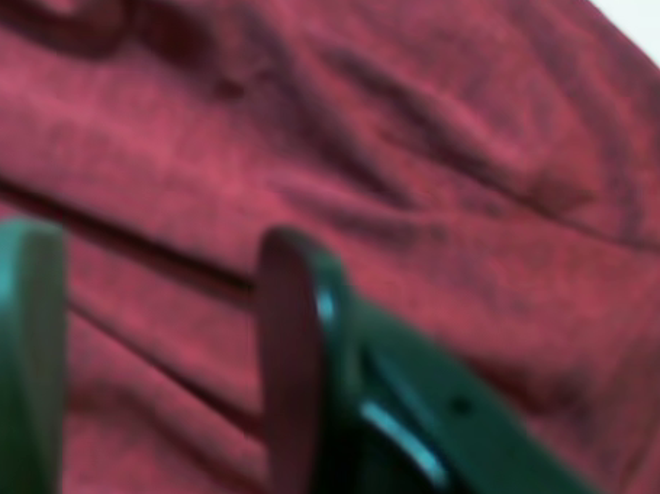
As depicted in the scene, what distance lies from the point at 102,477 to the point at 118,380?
0.03 meters

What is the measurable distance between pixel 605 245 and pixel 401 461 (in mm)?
191

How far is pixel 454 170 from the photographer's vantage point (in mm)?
254

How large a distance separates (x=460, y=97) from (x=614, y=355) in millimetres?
88

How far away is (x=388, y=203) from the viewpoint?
243 millimetres

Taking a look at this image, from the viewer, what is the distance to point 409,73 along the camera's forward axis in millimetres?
260

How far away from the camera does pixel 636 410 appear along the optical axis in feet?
0.78

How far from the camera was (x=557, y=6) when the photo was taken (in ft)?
0.92

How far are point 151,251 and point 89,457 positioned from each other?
0.06 metres

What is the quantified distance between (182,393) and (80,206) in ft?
0.20

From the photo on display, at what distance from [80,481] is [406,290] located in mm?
104

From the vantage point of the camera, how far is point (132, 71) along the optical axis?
0.24 m

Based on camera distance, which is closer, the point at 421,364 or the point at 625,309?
the point at 421,364

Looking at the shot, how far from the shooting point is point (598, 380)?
23.8 cm

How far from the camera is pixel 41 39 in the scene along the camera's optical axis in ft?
0.77

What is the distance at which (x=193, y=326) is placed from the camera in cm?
21.3

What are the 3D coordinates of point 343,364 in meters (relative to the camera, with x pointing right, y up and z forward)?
(0.001, -0.012, 0.085)

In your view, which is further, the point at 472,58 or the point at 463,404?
the point at 472,58

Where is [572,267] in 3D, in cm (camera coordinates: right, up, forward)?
(6.7, -0.7, 24.9)

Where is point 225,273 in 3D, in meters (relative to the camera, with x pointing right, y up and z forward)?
(-0.029, -0.007, 0.220)
